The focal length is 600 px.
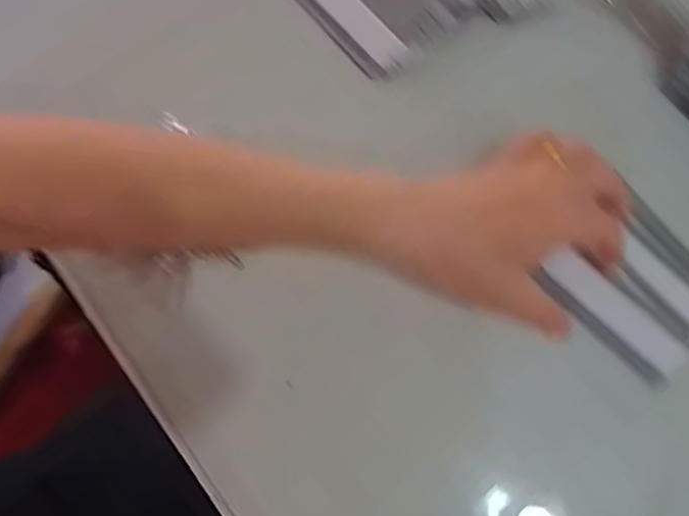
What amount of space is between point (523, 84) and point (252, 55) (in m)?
0.338

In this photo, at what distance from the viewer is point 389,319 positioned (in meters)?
0.362

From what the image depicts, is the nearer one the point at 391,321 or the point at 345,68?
the point at 391,321

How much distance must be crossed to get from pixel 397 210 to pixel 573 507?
201mm

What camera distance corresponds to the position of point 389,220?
1.044 ft

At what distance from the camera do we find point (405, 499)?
34.2 cm

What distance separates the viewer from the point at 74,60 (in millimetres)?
572

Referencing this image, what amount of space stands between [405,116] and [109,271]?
22.9cm

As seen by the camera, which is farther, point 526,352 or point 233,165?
point 526,352

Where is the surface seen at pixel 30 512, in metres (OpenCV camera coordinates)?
(-0.203, 0.165, 0.424)

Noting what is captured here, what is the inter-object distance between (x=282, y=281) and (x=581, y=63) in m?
0.262

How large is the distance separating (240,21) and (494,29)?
310mm

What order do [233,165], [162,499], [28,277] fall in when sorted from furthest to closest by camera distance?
[28,277], [162,499], [233,165]

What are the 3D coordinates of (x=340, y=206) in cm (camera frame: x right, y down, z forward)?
(-0.2, -2.7, 31.3)

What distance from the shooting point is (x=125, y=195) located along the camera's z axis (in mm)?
278

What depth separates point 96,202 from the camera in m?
0.274

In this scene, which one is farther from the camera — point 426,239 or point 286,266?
point 286,266

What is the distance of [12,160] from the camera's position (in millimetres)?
256

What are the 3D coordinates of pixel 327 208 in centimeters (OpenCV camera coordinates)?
(-0.8, -2.6, 31.2)

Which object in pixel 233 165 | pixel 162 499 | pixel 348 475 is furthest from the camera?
pixel 162 499

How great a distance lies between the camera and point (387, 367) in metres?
0.357

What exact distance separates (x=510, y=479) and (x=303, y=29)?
19.91 inches

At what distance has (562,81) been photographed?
16.57 inches
